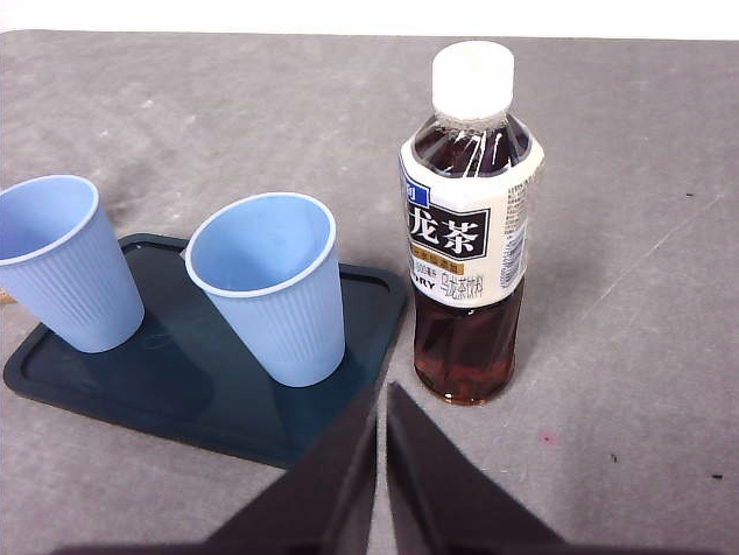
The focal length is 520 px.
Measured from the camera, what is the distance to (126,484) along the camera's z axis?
318 millimetres

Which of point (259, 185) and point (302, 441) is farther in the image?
point (259, 185)

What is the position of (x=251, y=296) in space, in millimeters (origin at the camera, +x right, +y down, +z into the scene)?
(-59, 10, 265)

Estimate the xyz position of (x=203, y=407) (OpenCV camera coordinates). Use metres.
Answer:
(-0.107, 0.084, 0.343)

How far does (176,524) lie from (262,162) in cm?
33.8

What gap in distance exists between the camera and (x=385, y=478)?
0.996 feet

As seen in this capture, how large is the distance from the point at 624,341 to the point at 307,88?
446 mm

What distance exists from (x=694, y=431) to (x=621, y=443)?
1.65 inches

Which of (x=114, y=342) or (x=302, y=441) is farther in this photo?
(x=114, y=342)

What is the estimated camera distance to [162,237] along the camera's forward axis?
458 millimetres

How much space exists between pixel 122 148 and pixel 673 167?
1.769 ft

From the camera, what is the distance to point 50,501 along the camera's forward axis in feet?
1.04

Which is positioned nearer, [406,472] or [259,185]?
[406,472]

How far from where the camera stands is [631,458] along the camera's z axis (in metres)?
0.29

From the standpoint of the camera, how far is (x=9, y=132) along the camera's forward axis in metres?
0.62

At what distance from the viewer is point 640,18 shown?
59.0 cm

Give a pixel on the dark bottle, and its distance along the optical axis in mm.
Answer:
(470, 231), 217 mm

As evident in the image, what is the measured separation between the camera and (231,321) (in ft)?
0.96
